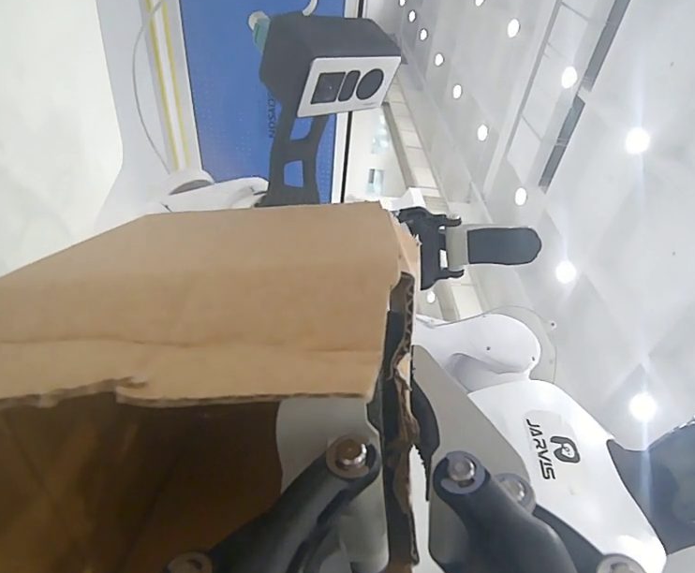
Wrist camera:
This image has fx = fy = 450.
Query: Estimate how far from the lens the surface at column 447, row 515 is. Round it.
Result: 8 centimeters
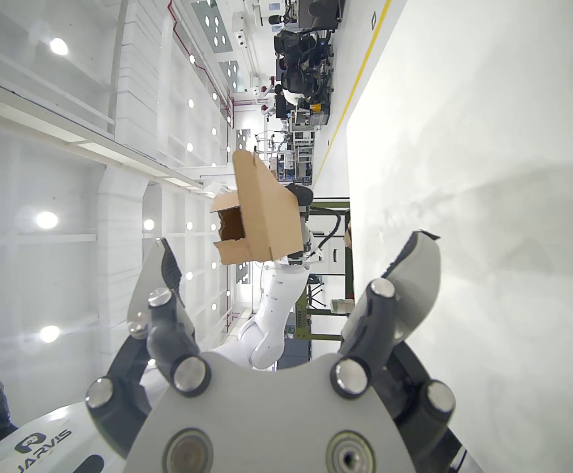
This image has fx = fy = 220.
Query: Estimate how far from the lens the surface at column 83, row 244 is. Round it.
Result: 331 centimeters
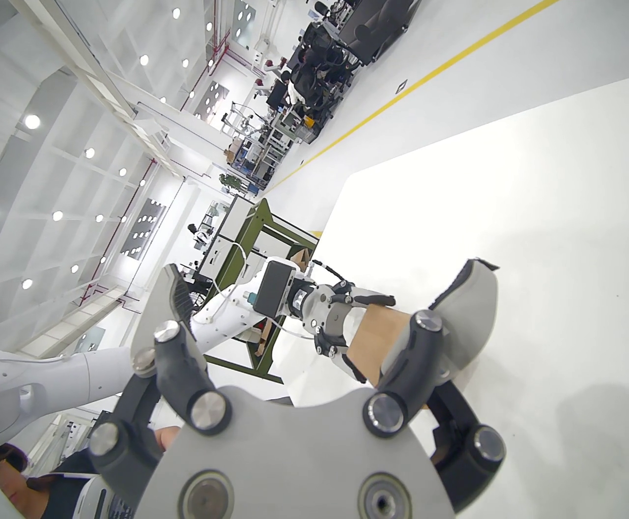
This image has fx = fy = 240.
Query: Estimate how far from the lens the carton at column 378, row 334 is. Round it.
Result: 26 centimeters
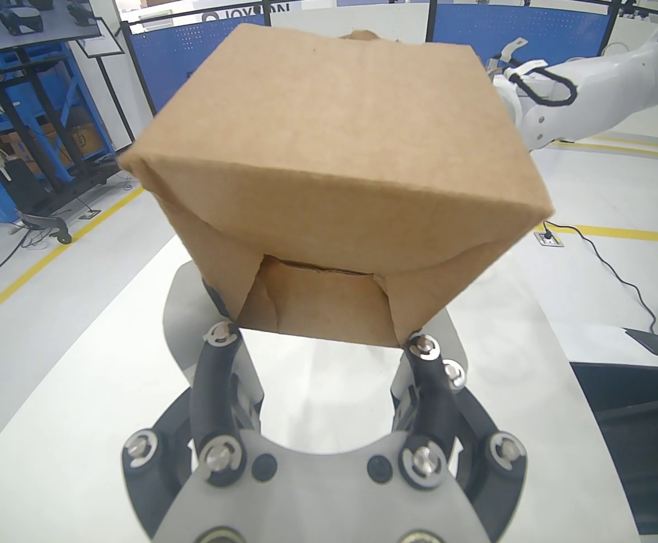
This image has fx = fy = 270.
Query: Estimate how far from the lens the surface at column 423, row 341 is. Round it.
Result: 10 centimeters
